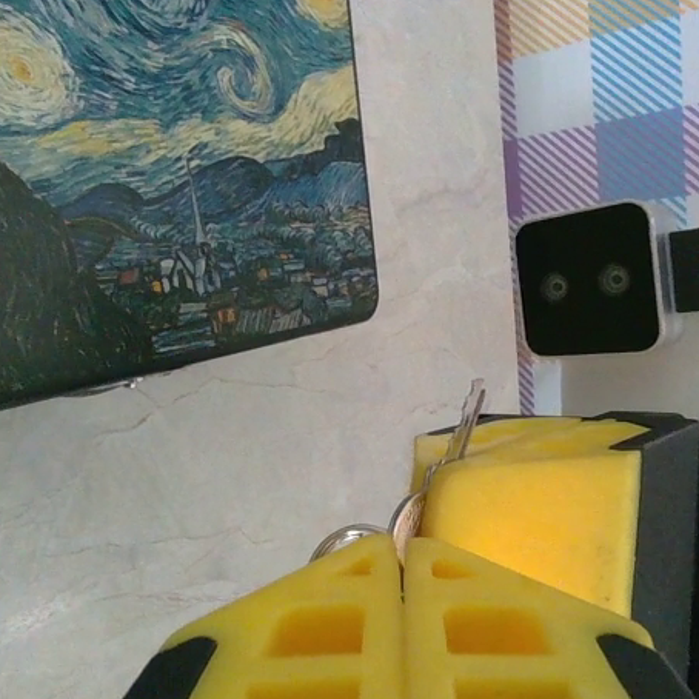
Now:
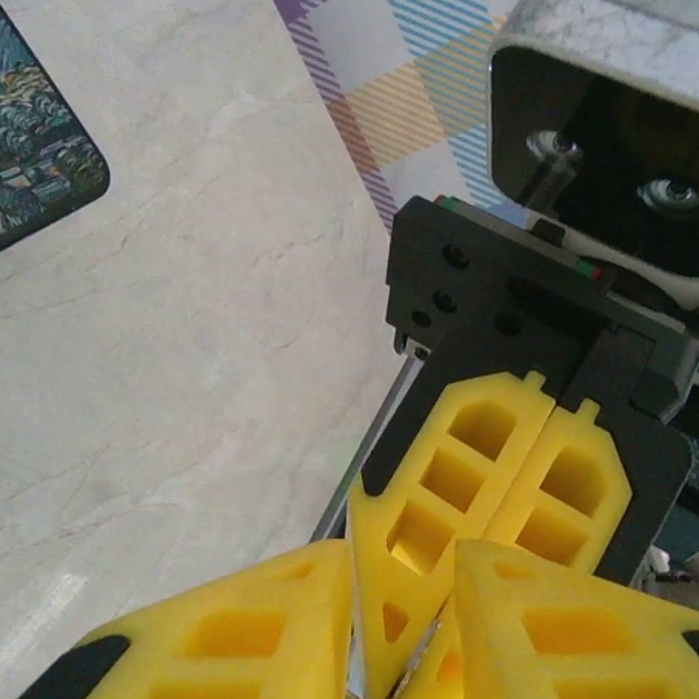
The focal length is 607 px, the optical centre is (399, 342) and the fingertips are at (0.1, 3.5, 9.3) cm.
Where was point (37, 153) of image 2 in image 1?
[341, 272]
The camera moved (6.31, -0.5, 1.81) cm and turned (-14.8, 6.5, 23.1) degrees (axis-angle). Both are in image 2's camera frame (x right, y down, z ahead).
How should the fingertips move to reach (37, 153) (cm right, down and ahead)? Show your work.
Match in image 1: (341, 272)
Lens distortion: small
Without the rotation = (341, 272) rotated by (14.8, -6.5, -23.1) degrees = (208, 152)
Disparity in x = 208 - 37 = 171 px
Pixels from centre = 208 - 399 = -191 px
Depth = (focal length * move right - pixels from centre * move ahead) / disparity = (607 * 6.31 - (-191) * 1.81) / 171 = (3830.17 - (-345.71)) / 171 = 4175.88 / 171 = 24.4 cm
Right of the camera ≈ -14.7 cm
Down from the camera ≈ -7.7 cm
From the fingertips = (right, down, depth) - fingertips = (-14.7, -7.7, 24.4) - (0.1, 3.5, 9.3) = (-14.8, -11.2, 15.1) cm
If I closed now, would that point be between the fingertips? no
